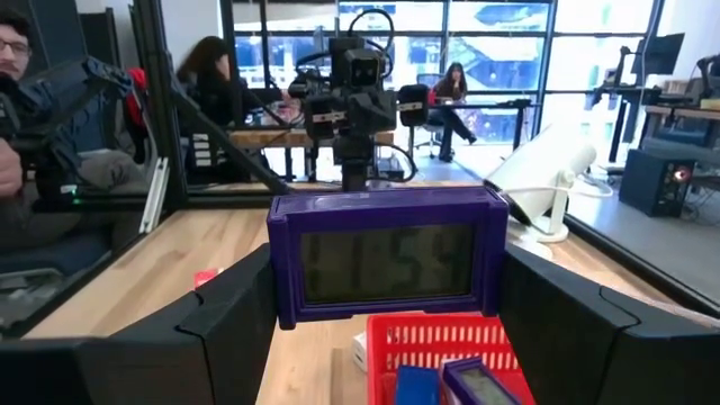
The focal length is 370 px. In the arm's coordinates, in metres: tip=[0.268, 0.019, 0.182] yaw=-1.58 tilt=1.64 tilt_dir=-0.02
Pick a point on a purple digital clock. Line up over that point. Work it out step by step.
Purple digital clock: at (385, 267)
Spot straight below the gripper: (393, 262)
Offset right in the image ≈ -0.003 m
Offset up in the image ≈ -0.010 m
Image right, in the arm's axes = (cos(yaw), sin(yaw)) = (cos(-1.58), sin(-1.58)) = (-0.009, -1.000)
Image up, in the arm's axes = (-sin(yaw), cos(yaw)) = (1.000, -0.009)
Move = offset right * image right + offset up * image up = -0.003 * (-0.009, -1.000) + (-0.010) * (1.000, -0.009) = (-0.010, 0.003) m
Goal = tip + move = (0.268, 0.019) + (-0.010, 0.003) = (0.258, 0.022) m
Length of the move = sqrt((-0.010)^2 + 0.003^2) = 0.010 m
Lined up before moving (within 0.02 m)? 0.010 < 0.02, so yes
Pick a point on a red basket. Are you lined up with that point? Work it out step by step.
Red basket: at (419, 339)
Spot straight below the gripper: (393, 262)
Offset right in the image ≈ 0.036 m
Offset up in the image ≈ 0.168 m, after correcting for the viewing angle (in raw pixels, the point is below the landing spot)
Image right, in the arm's axes = (cos(yaw), sin(yaw)) = (cos(-1.58), sin(-1.58)) = (-0.009, -1.000)
Image up, in the arm's axes = (-sin(yaw), cos(yaw)) = (1.000, -0.009)
Move = offset right * image right + offset up * image up = 0.036 * (-0.009, -1.000) + 0.168 * (1.000, -0.009) = (0.168, -0.038) m
Goal = tip + move = (0.268, 0.019) + (0.168, -0.038) = (0.436, -0.019) m
Length of the move = sqrt(0.168^2 + (-0.038)^2) = 0.172 m
Lined up (within 0.02 m)? 0.172 >= 0.02, so no
